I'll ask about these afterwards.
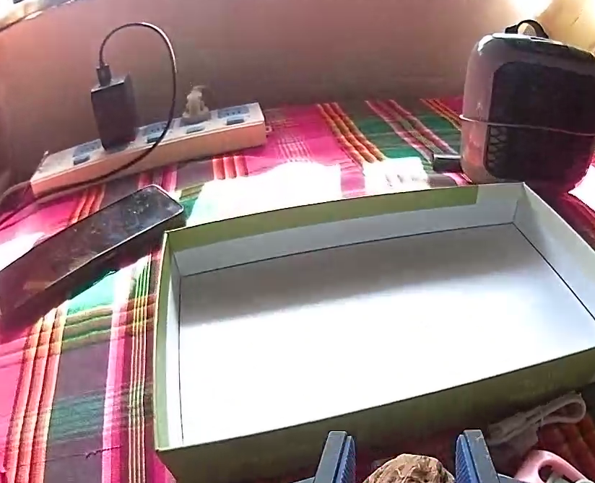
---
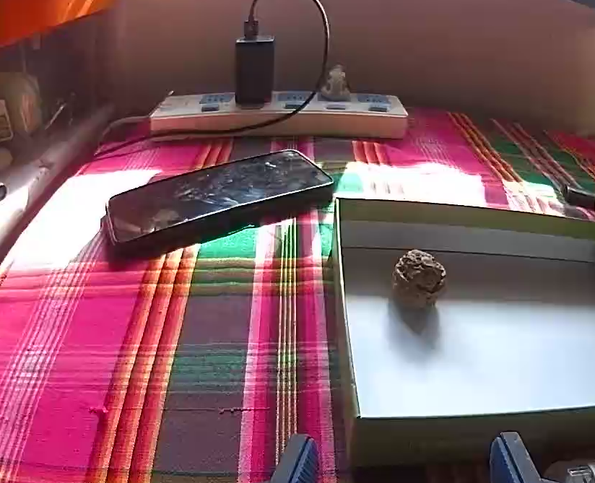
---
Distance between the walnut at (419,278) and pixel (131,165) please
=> 289 mm
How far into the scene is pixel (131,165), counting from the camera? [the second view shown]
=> 385 mm
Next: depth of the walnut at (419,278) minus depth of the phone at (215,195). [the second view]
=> -95 mm
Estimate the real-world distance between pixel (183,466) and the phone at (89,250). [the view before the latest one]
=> 203 mm
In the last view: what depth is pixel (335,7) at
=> 515 mm
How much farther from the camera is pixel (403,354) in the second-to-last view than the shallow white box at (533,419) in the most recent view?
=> 78 mm
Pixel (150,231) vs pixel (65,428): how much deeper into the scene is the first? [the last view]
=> 103 mm
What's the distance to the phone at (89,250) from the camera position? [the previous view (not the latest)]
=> 303 mm
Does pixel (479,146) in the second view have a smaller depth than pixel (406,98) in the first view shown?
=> yep
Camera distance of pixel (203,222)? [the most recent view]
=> 286 mm
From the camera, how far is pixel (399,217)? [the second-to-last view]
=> 282 mm
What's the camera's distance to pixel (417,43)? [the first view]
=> 573 mm
